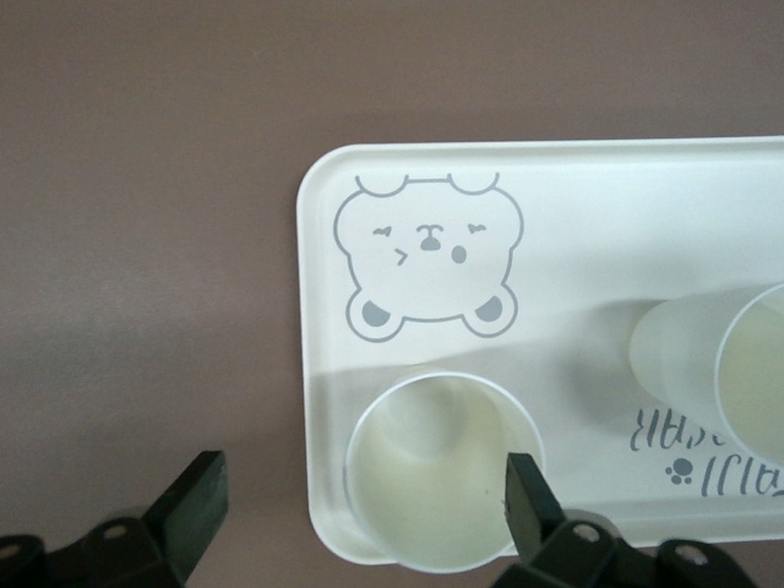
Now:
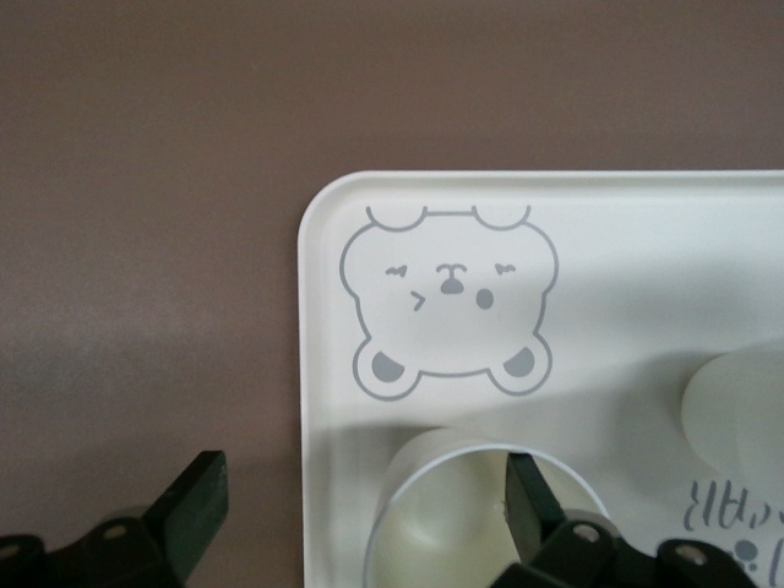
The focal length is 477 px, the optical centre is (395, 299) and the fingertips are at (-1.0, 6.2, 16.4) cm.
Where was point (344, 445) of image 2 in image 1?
[340, 381]
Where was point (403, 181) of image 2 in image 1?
[387, 153]
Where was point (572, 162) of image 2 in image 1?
[537, 133]
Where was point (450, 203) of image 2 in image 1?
[428, 172]
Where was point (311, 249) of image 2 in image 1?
[308, 213]
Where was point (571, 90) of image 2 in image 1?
[537, 67]
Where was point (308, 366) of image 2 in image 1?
[307, 313]
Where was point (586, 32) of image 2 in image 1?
[551, 14]
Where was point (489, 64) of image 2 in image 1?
[464, 46]
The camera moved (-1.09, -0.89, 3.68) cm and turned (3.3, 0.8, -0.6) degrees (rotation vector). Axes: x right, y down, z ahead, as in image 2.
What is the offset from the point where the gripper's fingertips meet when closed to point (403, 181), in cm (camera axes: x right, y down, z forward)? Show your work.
Match in image 1: (387, 153)
Lens distortion: small
Corrected for the turn = (387, 153) rotated by (-3.3, -0.8, 0.6) degrees = (382, 182)
Shift in x = 382 - 403 = -21 px
Pixels from centre = 382 - 395 = -13 px
Depth = (focal length × move right - pixels from centre × move ahead) / shift = (477 × (-1.09) - (-13) × 3.68) / (-21) = (-519.93 - (-47.84)) / (-21) = -472.09 / (-21) = 22.5 cm
Right of the camera = (x - centre x) × depth / focal length = (403 - 395) × 22.5 / 477 = 0.4 cm
Down from the camera = (y - centre y) × depth / focal length = (181 - 299) × 22.5 / 477 = -5.6 cm
Offset = (right, down, depth) - fingertips = (0.4, -5.6, 22.5) - (-1.0, 6.2, 16.4) = (1.4, -11.8, 6.1) cm
Is that point where the fingertips would close? no
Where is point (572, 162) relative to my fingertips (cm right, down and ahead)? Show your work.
Match in image 1: (537, 133)
Lens distortion: small
Corrected for the turn = (537, 133) rotated by (-3.3, -0.8, 0.6) degrees = (529, 165)
Shift in x = 529 - 572 = -43 px
Pixels from centre = 529 - 395 = 134 px
Depth = (focal length × move right - pixels from centre × move ahead) / shift = (477 × (-1.09) - 134 × 3.68) / (-43) = (-519.93 - 493.12) / (-43) = -1013.05 / (-43) = 23.6 cm
Right of the camera = (x - centre x) × depth / focal length = (572 - 395) × 23.6 / 477 = 8.8 cm
Down from the camera = (y - centre y) × depth / focal length = (162 - 299) × 23.6 / 477 = -6.8 cm
Offset = (right, down, depth) - fingertips = (8.8, -6.8, 23.6) - (-1.0, 6.2, 16.4) = (9.8, -13.0, 7.2) cm
Is that point where the fingertips would close? no
